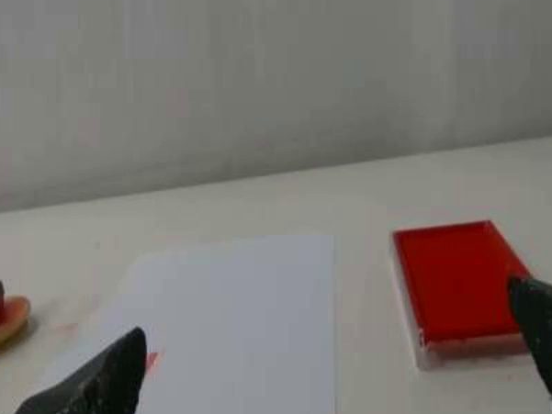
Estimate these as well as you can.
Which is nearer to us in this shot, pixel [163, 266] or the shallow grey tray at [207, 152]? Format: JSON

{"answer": null}

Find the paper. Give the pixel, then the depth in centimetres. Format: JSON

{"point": [243, 390], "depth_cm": 27.5}

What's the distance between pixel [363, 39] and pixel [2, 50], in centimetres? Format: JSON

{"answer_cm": 51.1}

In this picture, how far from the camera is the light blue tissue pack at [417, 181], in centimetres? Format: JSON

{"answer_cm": null}

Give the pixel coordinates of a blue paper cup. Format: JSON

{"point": null}

